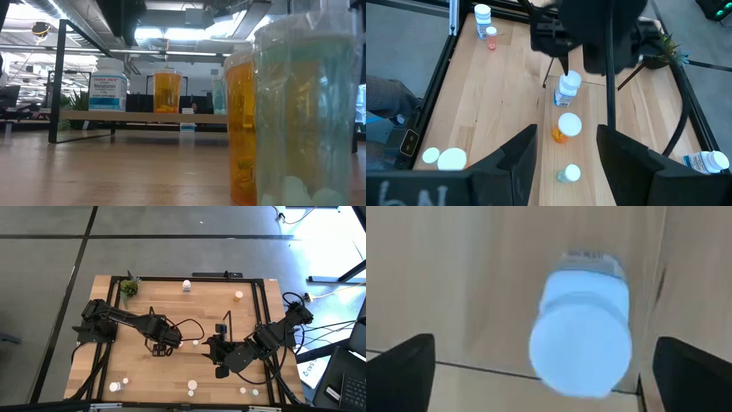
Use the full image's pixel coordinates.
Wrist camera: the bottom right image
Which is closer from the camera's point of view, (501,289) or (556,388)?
(556,388)

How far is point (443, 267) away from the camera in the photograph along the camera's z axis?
23.6 centimetres

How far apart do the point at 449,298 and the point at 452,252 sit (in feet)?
0.097

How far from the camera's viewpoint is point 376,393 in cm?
7.0

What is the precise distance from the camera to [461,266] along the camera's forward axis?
23.4cm

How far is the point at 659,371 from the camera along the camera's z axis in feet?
0.354

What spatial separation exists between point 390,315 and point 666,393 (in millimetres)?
202

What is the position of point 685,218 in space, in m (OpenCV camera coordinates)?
(0.086, -0.058, 0.255)

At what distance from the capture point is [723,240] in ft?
0.842

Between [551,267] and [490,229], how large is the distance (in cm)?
4.2

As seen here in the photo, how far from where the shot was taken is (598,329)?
15.0cm

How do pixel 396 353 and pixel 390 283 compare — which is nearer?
pixel 396 353

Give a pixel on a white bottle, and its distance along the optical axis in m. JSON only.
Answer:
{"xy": [579, 344], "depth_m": 0.152}

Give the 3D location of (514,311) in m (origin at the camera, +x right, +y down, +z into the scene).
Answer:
(-0.022, 0.001, 0.239)

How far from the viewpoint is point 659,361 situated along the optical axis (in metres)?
0.108

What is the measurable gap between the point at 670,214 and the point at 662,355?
174 mm

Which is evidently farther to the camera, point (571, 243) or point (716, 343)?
point (716, 343)

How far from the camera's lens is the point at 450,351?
0.834 ft
